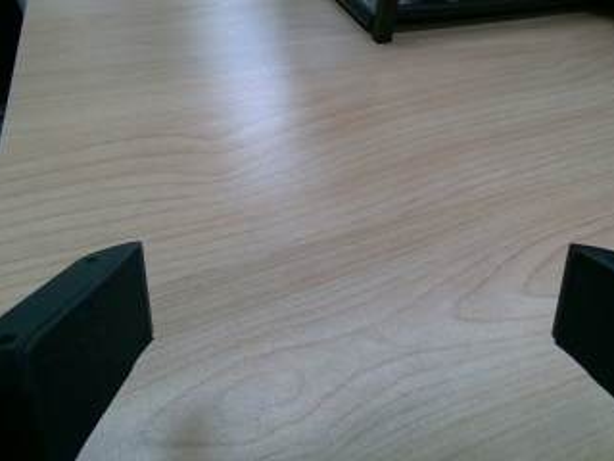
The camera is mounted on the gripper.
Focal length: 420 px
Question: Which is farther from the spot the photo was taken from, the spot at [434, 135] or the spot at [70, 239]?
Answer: the spot at [434, 135]

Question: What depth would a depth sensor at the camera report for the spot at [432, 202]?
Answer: 17.0 cm

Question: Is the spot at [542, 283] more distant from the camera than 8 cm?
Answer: yes

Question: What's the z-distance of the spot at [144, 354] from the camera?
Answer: 12.4 cm

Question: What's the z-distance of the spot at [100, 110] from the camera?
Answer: 20.5 cm

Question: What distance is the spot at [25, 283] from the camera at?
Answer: 13.9 cm

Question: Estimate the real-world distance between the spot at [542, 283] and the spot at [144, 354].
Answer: 13.4 cm

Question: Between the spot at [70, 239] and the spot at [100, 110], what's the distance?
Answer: 8.3 cm

